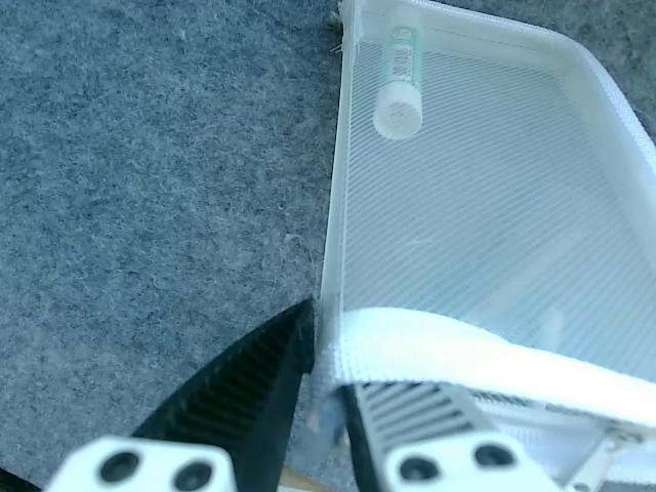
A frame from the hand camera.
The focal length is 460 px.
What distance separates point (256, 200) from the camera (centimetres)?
25.8

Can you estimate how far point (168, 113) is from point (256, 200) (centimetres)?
6.6

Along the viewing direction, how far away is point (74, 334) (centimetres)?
26.8

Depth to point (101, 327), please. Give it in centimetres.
26.8

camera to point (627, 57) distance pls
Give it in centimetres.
24.8

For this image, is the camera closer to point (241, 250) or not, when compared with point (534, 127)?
No.

